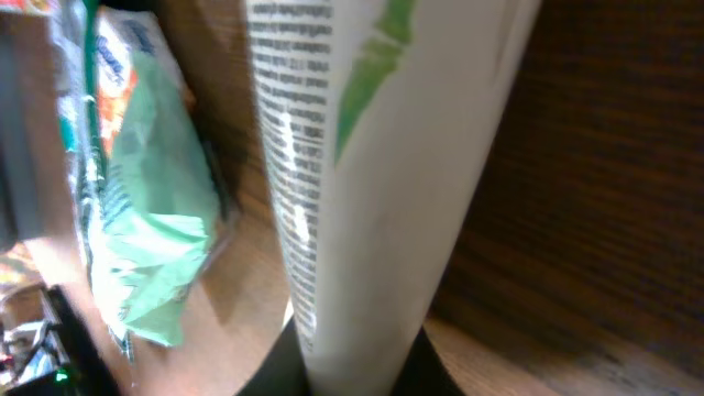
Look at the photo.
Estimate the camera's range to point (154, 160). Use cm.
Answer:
12.6 cm.
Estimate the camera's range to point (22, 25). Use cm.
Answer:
40.0 cm.
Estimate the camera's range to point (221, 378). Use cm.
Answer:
20.5 cm.
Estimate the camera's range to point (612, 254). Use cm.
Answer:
7.0 cm.
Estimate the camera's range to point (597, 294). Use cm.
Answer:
7.3 cm.
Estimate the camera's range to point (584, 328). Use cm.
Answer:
7.6 cm.
